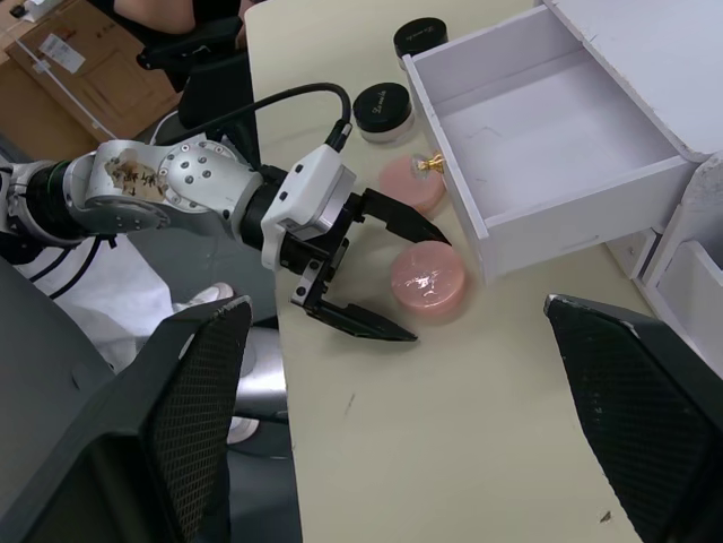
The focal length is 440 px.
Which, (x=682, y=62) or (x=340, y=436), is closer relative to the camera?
(x=682, y=62)

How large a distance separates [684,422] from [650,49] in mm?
225

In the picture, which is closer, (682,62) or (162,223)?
(682,62)

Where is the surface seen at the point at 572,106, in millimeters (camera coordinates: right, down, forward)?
(132, -98, 274)

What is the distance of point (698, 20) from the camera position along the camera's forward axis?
0.22 meters

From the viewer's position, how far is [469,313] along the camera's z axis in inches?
11.95

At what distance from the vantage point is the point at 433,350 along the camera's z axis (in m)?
0.30

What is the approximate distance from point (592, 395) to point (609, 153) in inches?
8.22

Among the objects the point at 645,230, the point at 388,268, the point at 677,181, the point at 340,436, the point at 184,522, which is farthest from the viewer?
the point at 388,268

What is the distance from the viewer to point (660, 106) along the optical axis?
198 mm

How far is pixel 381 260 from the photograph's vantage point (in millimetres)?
343

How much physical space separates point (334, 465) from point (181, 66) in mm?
922

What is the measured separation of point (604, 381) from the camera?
80 millimetres

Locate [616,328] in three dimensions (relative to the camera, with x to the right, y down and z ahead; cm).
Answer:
(4.4, 1.1, 7.7)

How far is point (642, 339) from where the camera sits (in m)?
0.07

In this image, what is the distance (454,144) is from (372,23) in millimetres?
308

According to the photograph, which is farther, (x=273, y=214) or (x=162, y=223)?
(x=162, y=223)

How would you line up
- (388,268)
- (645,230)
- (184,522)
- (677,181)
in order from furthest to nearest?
1. (388,268)
2. (645,230)
3. (677,181)
4. (184,522)

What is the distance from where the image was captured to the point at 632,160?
0.24 meters

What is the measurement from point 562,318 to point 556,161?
191 millimetres

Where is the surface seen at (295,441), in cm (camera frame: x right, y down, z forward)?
(-4.3, 11.6, 29.1)

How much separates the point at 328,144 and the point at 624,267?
0.667 ft

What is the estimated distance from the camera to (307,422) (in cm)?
29.5
